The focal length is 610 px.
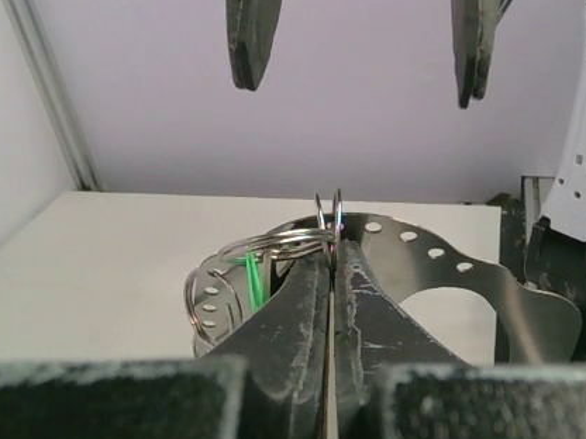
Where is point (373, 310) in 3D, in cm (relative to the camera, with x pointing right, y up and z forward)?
(1.3, -1.5, 9.9)

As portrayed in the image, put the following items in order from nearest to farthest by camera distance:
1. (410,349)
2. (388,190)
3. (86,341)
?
(410,349)
(86,341)
(388,190)

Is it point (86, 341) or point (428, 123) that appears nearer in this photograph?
point (86, 341)

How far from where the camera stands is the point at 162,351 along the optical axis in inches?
27.14

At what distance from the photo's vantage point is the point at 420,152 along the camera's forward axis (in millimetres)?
870

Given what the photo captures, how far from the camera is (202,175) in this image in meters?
1.008

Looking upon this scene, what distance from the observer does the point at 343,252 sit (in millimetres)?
136

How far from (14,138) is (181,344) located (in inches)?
18.23

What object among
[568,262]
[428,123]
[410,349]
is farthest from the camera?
[428,123]

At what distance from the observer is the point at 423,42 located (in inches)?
30.47

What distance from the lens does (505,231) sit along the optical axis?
0.765 metres

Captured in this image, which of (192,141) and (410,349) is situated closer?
(410,349)

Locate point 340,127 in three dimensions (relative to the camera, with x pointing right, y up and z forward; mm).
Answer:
(71, 136, 883)

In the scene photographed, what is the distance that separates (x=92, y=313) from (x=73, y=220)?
24.1 cm

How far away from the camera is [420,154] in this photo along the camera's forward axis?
2.859 feet

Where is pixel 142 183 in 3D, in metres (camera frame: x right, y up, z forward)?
(-0.254, 0.063, 1.057)

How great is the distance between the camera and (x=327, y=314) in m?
0.102

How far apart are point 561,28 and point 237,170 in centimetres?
52.4

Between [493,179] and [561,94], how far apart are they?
0.156 m

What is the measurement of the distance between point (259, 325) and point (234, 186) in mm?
916

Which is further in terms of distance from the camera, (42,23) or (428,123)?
(42,23)

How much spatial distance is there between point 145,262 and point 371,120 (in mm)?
368

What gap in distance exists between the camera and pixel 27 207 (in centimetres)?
97.4
